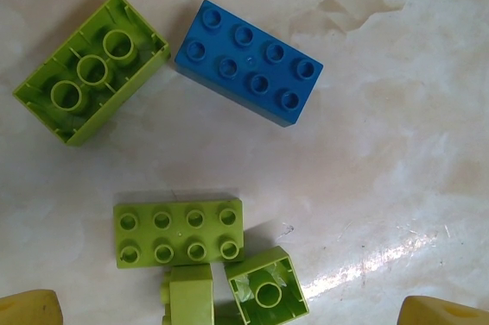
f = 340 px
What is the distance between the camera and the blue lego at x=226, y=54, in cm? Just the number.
15.4
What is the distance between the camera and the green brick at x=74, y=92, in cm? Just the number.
15.4
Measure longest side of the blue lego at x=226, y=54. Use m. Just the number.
0.062
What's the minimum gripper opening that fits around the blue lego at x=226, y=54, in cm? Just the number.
3.3
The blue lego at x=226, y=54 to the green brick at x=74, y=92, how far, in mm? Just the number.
71
